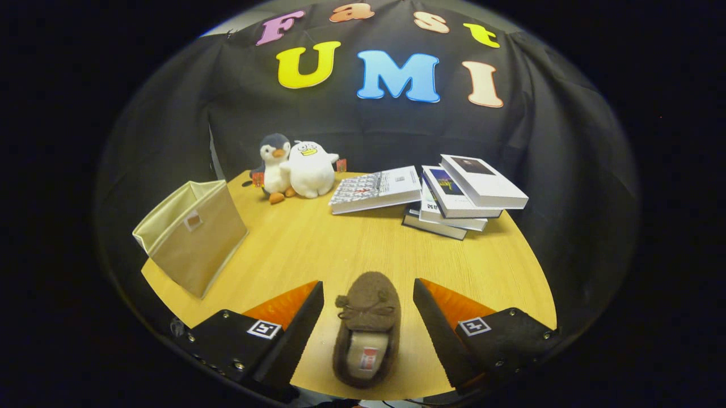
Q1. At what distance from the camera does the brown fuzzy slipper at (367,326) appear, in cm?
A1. 19.3 cm

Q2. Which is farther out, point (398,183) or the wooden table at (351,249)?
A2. Point (398,183)

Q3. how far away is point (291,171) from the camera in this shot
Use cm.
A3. 51.6 cm

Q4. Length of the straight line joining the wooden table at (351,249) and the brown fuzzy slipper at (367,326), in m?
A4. 0.208 m

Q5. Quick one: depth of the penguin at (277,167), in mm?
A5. 508 mm

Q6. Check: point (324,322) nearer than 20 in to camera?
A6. Yes

